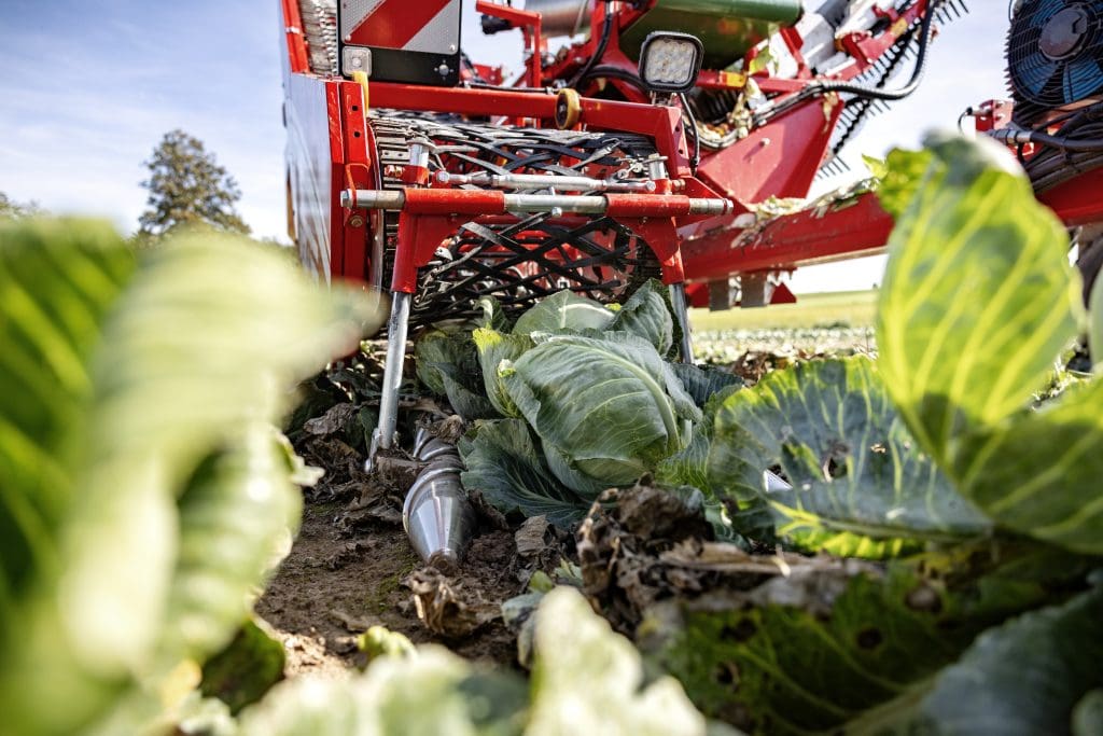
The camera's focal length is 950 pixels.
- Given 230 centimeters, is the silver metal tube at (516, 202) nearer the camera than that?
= Yes
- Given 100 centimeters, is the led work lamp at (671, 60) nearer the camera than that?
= No
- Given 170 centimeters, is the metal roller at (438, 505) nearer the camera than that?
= Yes
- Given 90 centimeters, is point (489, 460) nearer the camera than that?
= No
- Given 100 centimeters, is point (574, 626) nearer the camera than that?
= Yes
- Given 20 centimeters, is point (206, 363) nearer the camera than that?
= No
